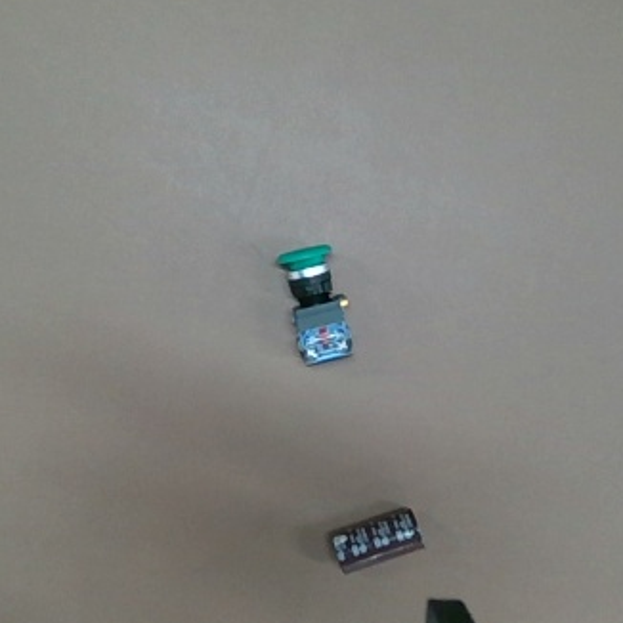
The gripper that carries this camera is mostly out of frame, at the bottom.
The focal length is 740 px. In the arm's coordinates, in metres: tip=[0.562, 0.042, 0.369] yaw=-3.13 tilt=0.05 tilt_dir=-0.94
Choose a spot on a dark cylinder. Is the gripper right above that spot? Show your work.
Dark cylinder: at (377, 537)
Spot straight below the gripper: (258, 390)
Gap right in the image ≈ 0.084 m
Gap up in the image ≈ -0.103 m
Image right, in the arm's axes = (cos(yaw), sin(yaw)) = (cos(-3.13), sin(-3.13)) = (-1.000, -0.012)
Image up, in the arm's axes = (-sin(yaw), cos(yaw)) = (0.012, -1.000)
Move = gap right × image right + gap up × image up = 0.084 × (-1.000, -0.012) + (-0.103) × (0.012, -1.000) = (-0.085, 0.102) m
New position = tip + move = (0.562, 0.042) + (-0.085, 0.102) = (0.477, 0.144) m
Distance to move = √((-0.085)² + 0.102²) = 0.133 m
Lined up (within 0.02 m)? 0.133 ≥ 0.02, so no
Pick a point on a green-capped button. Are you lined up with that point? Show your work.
Green-capped button: at (312, 299)
Spot straight below the gripper: (258, 390)
Gap right in the image ≈ 0.039 m
Gap up in the image ≈ 0.067 m
Image right, in the arm's axes = (cos(yaw), sin(yaw)) = (cos(-3.13), sin(-3.13)) = (-1.000, -0.012)
Image up, in the arm's axes = (-sin(yaw), cos(yaw)) = (0.012, -1.000)
Move = gap right × image right + gap up × image up = 0.039 × (-1.000, -0.012) + 0.067 × (0.012, -1.000) = (-0.038, -0.067) m
New position = tip + move = (0.562, 0.042) + (-0.038, -0.067) = (0.524, -0.025) m
Distance to move = √((-0.038)² + (-0.067)²) = 0.077 m
Lined up (within 0.02 m)? 0.077 ≥ 0.02, so no
